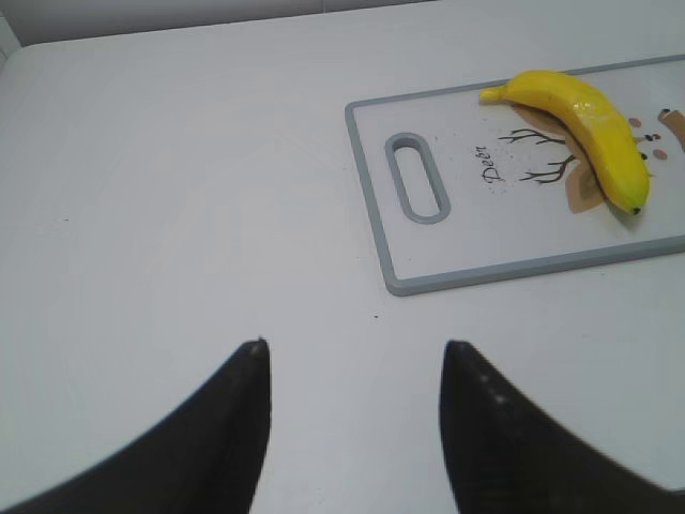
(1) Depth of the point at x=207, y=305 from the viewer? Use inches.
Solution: 15.7
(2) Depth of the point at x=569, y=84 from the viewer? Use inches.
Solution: 18.7
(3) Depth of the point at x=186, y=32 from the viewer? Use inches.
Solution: 25.4
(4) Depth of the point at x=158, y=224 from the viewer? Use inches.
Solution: 17.9
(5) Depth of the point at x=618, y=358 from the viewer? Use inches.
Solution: 13.9
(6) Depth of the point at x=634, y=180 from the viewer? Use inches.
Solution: 15.9
